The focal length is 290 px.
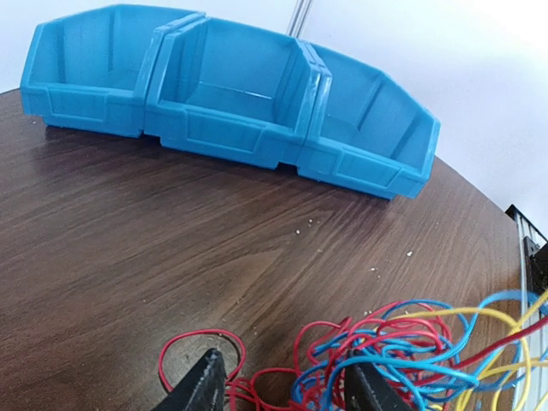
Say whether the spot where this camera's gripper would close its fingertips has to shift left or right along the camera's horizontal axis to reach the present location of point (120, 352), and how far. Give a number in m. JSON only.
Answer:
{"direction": "left", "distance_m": 0.093}

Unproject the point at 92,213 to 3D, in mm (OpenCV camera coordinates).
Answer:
(-148, 0, 194)

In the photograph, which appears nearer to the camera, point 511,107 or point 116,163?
point 116,163

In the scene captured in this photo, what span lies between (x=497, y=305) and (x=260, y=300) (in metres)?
0.281

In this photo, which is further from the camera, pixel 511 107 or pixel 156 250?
pixel 511 107

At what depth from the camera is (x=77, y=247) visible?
0.169m

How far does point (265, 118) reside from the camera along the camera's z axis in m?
0.392

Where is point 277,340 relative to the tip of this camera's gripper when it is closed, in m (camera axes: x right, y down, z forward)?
(-0.003, 0.028, 0.081)

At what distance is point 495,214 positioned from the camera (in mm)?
448

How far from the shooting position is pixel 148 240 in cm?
19.6

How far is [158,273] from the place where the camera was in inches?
7.11

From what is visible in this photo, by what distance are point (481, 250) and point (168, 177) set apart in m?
0.403

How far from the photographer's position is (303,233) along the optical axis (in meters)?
0.253

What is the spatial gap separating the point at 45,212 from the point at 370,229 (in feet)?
0.984

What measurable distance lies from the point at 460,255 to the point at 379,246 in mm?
131

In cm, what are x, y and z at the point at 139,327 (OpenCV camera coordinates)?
(-8.5, 6.8, 15.0)

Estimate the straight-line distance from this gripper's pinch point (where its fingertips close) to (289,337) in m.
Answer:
0.089

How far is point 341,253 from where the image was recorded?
24.8 cm

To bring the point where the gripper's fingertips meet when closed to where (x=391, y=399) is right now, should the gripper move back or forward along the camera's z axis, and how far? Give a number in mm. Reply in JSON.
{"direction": "back", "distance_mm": 33}

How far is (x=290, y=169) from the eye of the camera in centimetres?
31.9

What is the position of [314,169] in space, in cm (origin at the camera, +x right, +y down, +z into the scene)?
(3.4, -4.5, 29.2)

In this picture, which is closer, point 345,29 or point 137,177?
point 137,177

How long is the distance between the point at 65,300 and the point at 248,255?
136 millimetres

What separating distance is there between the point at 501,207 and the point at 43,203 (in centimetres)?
78.5

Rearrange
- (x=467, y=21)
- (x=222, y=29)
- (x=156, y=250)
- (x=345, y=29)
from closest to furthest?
(x=156, y=250) → (x=222, y=29) → (x=467, y=21) → (x=345, y=29)

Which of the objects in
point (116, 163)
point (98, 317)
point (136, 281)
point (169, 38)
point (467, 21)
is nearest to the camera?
point (98, 317)

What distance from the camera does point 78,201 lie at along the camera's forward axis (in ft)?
0.646
